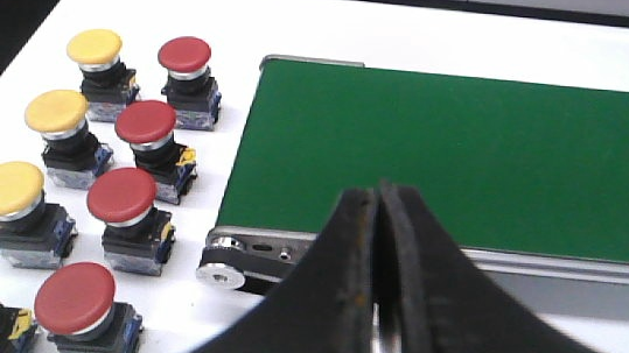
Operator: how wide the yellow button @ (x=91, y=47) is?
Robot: 3.7 cm
